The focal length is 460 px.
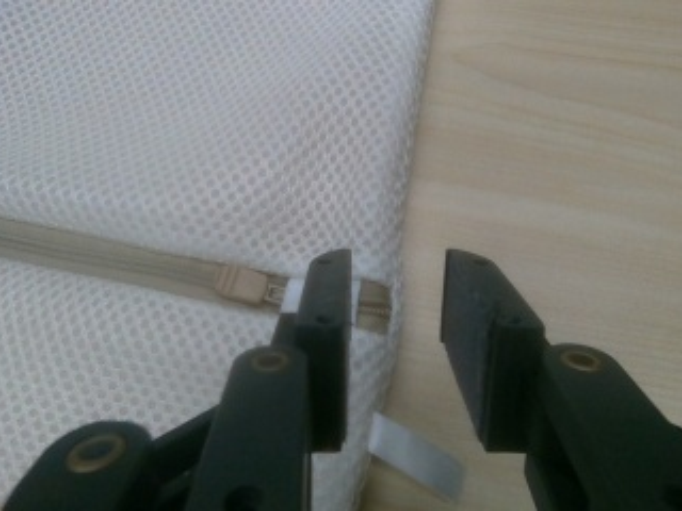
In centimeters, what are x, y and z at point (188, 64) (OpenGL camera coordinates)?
(-5.7, 7.2, -17.6)

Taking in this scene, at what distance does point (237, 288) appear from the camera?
0.135 m

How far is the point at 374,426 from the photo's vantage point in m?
0.134

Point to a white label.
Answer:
(414, 452)

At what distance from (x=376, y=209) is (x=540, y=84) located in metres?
0.088

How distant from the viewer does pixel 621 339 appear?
0.144 metres

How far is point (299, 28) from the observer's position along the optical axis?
18.0cm

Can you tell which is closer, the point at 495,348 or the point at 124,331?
the point at 495,348

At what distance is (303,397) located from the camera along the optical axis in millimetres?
62

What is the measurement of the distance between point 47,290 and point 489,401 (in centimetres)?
12.7

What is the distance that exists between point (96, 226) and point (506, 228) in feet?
0.439

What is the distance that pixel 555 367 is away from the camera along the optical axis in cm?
6.8

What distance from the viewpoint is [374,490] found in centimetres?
13.7

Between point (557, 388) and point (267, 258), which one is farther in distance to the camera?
point (267, 258)

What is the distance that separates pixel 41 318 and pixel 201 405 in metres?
0.054

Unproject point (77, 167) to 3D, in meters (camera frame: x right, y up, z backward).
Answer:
(-0.089, 0.030, -0.160)

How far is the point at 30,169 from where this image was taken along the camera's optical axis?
0.521 feet

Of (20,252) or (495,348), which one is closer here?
(495,348)
